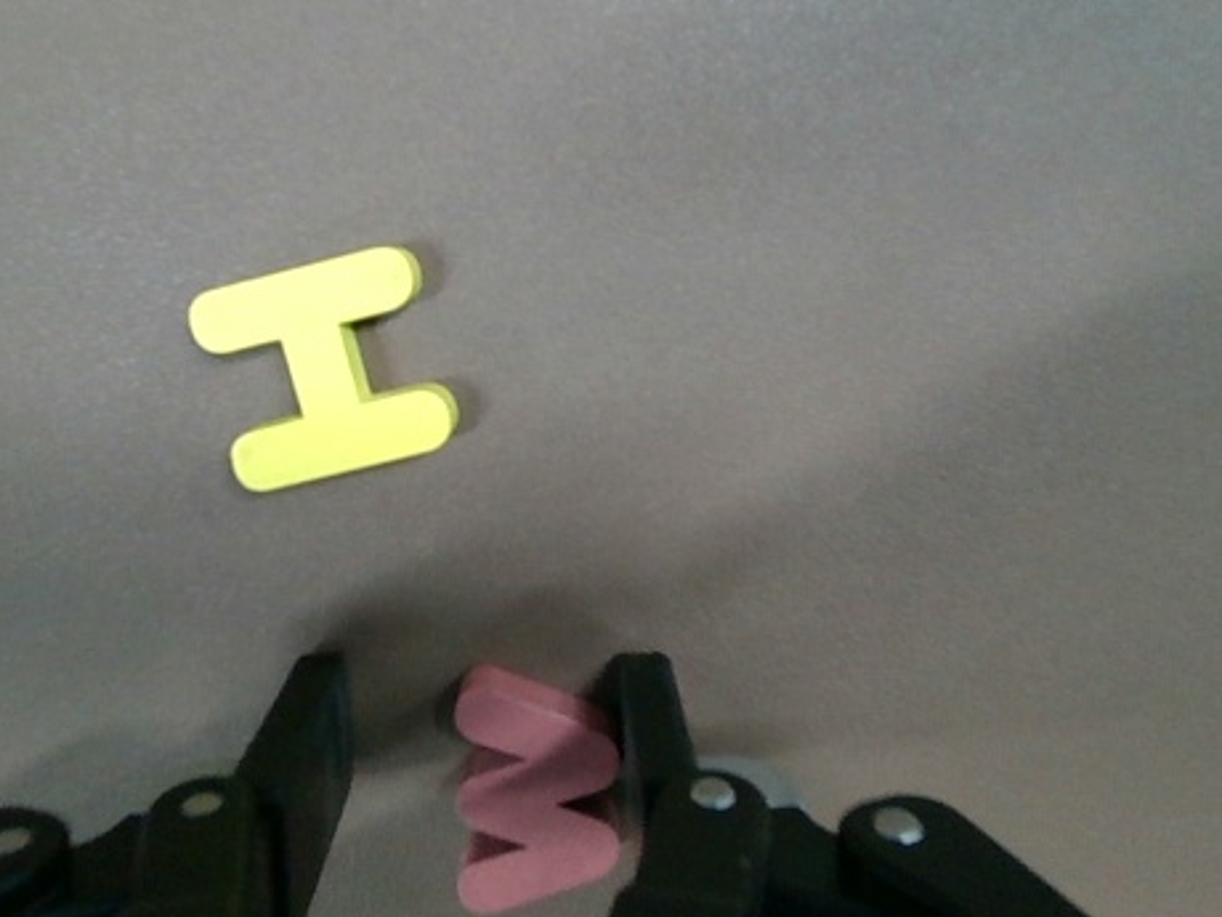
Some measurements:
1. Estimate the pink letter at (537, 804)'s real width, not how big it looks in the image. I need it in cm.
2.3 cm
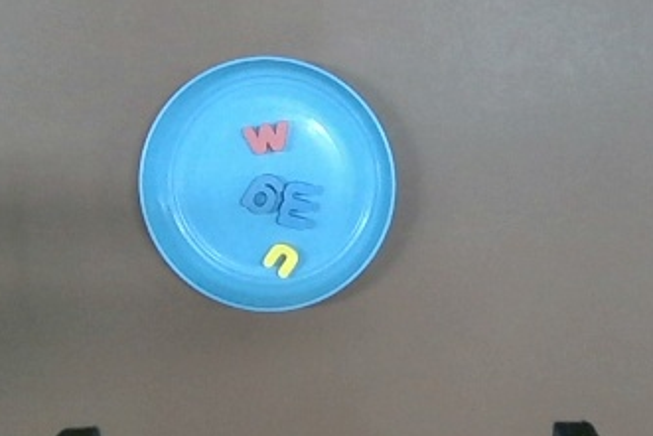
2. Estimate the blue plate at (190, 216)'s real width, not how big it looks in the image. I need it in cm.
19.8 cm
